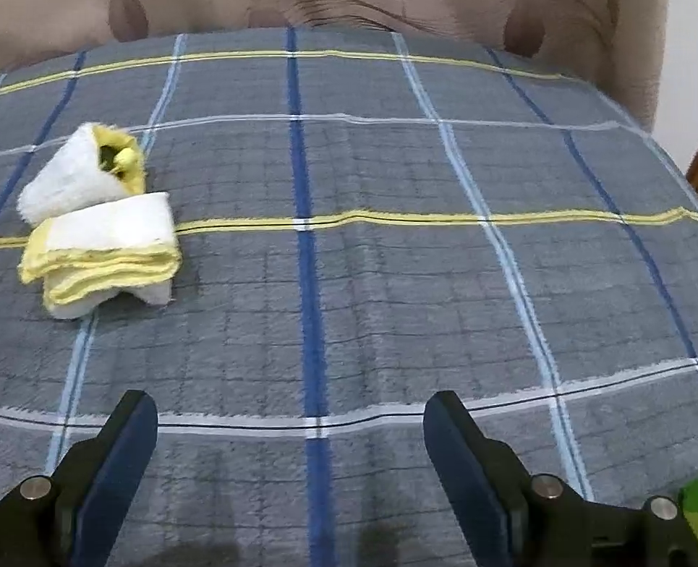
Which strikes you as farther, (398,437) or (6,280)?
(6,280)

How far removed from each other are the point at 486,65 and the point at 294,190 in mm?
277

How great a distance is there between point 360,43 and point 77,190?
0.301 m

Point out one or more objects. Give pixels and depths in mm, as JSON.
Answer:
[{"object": "towel", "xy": [75, 175], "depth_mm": 188}, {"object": "cloth", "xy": [107, 252], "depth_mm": 165}]

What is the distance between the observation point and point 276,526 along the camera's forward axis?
134 millimetres

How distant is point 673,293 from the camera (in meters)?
0.216

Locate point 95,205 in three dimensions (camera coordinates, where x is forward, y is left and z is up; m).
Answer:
(0.198, 0.128, 0.040)

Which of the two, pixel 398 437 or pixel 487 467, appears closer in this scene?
pixel 487 467

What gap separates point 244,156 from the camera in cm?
26.4

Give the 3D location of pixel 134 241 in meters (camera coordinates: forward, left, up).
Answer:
(0.177, 0.092, 0.018)

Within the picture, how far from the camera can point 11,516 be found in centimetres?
5.3

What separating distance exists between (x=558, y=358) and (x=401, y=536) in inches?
4.19

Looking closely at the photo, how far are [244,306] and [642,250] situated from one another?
9.39 inches

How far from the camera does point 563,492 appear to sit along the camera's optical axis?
0.072m

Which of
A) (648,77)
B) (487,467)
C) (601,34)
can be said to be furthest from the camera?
(601,34)

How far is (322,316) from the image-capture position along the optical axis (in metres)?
0.193

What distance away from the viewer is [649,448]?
0.511 ft

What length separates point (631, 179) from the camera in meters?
0.283
